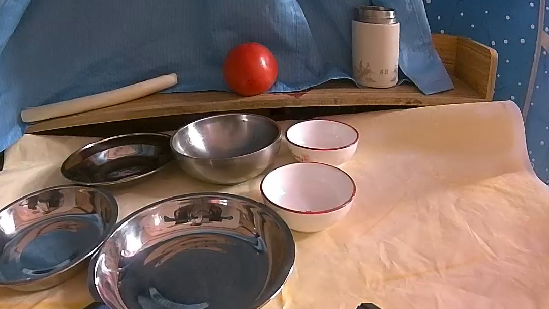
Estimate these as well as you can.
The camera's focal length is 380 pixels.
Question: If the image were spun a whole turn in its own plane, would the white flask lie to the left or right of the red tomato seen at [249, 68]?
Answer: Right

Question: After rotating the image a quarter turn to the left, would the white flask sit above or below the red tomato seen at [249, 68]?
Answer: Above

